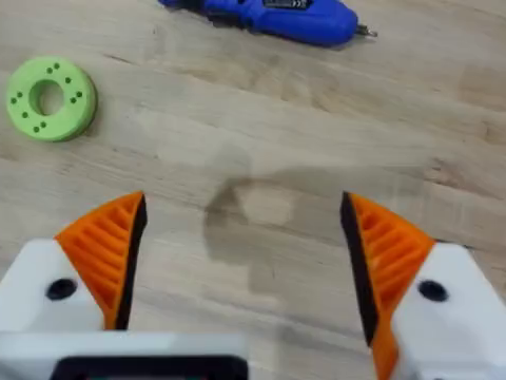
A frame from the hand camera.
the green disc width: 0.09m
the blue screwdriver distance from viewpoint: 0.38m
